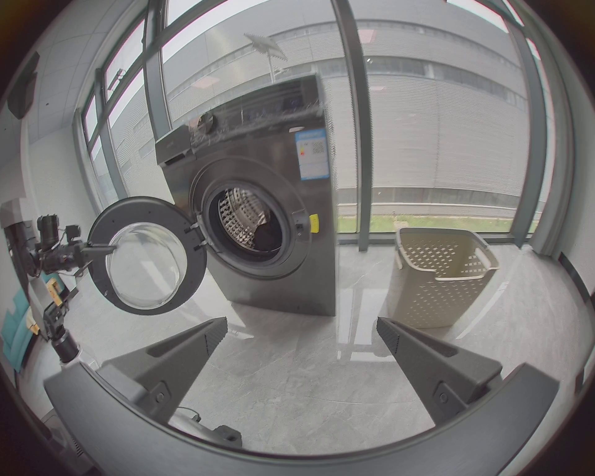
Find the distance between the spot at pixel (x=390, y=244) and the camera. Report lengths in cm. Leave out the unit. 105.6
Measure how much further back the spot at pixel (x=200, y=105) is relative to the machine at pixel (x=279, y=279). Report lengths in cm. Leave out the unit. 23.9
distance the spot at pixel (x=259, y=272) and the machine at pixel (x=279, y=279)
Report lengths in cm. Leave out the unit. 8.6
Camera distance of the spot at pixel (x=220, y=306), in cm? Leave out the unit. 82.6
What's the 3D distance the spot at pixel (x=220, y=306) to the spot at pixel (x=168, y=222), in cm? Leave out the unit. 57.5
